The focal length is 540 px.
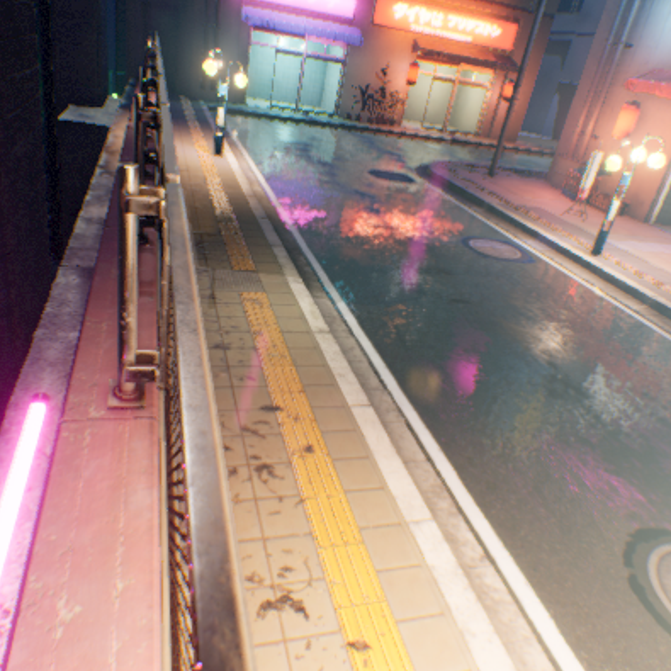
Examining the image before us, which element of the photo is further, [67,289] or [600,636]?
[67,289]

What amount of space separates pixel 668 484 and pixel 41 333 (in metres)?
5.99

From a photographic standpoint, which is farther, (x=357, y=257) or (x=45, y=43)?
(x=45, y=43)

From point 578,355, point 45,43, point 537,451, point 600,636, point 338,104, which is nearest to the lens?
point 600,636

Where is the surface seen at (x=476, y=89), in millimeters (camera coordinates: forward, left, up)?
(27429, -7204, 12655)

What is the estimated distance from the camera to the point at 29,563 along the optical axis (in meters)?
2.12

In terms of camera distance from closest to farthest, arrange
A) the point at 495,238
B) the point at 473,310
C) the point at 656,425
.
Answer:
1. the point at 656,425
2. the point at 473,310
3. the point at 495,238

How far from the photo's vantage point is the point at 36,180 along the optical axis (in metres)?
7.75

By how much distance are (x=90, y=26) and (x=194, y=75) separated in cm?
583

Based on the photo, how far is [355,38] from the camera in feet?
73.6

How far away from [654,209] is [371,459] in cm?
1396

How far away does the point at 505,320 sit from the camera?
8.05m

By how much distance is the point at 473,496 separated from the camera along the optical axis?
4.66 meters

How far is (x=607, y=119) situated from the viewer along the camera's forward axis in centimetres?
1599

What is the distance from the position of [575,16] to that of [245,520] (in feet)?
119

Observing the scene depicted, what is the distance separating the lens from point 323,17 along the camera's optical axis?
22696mm

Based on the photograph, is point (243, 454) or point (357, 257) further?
point (357, 257)

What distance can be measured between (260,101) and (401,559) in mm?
25787

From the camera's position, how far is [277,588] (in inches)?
132

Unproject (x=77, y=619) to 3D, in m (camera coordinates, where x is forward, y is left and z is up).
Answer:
(1.96, 0.92, -1.00)

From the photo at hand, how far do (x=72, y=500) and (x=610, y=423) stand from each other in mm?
5549

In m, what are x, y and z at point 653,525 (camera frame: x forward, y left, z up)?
(4.75, -2.70, -1.61)

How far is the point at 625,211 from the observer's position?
50.6 ft
